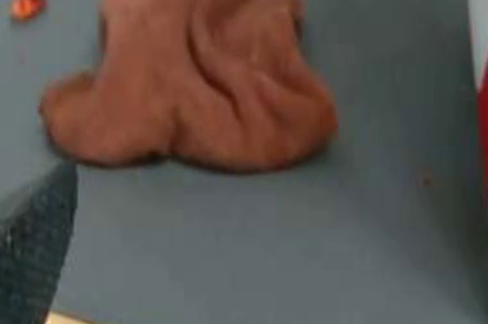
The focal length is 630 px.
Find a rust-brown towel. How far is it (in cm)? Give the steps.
Position in the image: (206, 81)
Endpoints: (41, 116), (298, 36)
Span in pixels = sqrt((298 - 41)^2 + (116 - 36)^2) = 269 px
Physical span ≈ 11.8 cm
Depth = focal length * physical span / span in pixels = 630 * 11.8 / 269 = 27.6 cm
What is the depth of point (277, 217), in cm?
25.6
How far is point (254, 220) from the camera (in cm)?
25.3
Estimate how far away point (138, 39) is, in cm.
28.3
